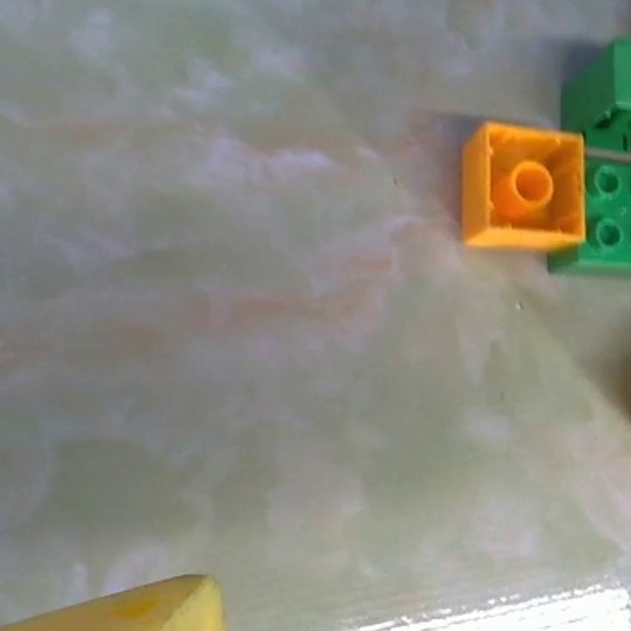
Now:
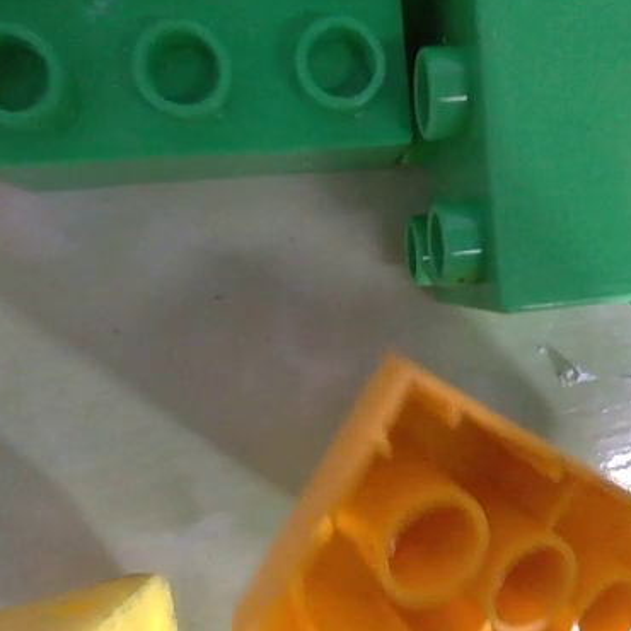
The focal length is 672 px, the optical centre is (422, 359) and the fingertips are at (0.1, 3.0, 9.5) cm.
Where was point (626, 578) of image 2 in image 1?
out of view
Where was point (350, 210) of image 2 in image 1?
out of view
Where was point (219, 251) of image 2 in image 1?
[613, 307]
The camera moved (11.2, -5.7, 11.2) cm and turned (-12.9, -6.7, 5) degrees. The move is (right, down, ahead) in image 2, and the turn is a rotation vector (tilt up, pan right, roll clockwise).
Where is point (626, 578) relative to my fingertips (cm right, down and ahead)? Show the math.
Match in image 1: out of view, so can't triangulate
Depth by eye: about 8.7 cm
Right of the camera = (x - centre x) * depth / focal length = (626 - 422) * 8.7 / 672 = 2.6 cm
Down from the camera = (y - centre y) * depth / focal length = (578 - 359) * 8.7 / 672 = 2.8 cm
Offset = (right, down, depth) - fingertips = (2.6, 2.8, 8.7) - (0.1, 3.0, 9.5) = (2.5, -0.2, -0.8) cm
Would the fingertips close on that exact spot? maybe
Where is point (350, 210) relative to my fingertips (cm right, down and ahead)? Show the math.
Match in image 1: out of view, so can't triangulate
Depth by eye: about 9.5 cm
Right of the camera = (x - centre x) * depth / focal length = (350 - 422) * 9.5 / 672 = -1.0 cm
Down from the camera = (y - centre y) * depth / focal length = (210 - 359) * 9.5 / 672 = -2.1 cm
Offset = (right, down, depth) - fingertips = (-1.0, -2.1, 9.5) - (0.1, 3.0, 9.5) = (-1.1, -5.1, 0.0) cm
Would the fingertips close on that exact spot? no
